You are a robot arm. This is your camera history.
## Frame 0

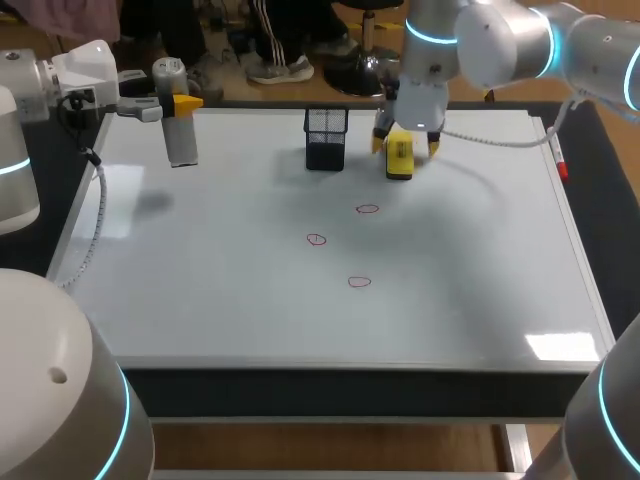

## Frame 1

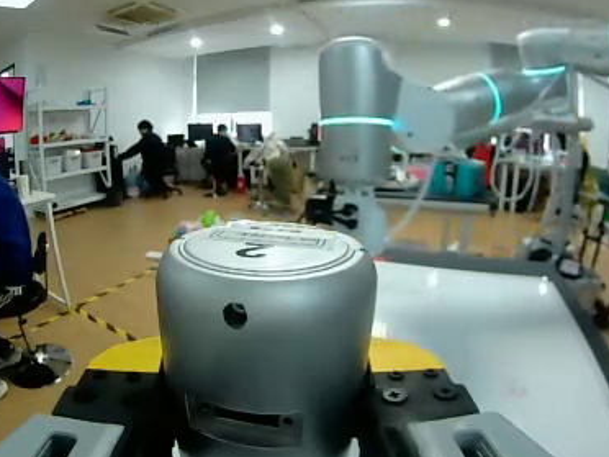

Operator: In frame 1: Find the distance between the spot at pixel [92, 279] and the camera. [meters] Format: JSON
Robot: {"estimate_m": 2.23}
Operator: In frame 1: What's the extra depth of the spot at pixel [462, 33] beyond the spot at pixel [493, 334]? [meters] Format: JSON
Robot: {"estimate_m": 3.50}
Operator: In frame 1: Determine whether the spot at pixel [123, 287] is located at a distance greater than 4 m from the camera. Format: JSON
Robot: {"estimate": false}
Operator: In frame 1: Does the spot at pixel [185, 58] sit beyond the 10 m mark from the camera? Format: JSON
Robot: {"estimate": false}
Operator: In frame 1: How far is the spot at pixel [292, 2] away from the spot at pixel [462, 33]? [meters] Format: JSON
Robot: {"estimate_m": 2.45}
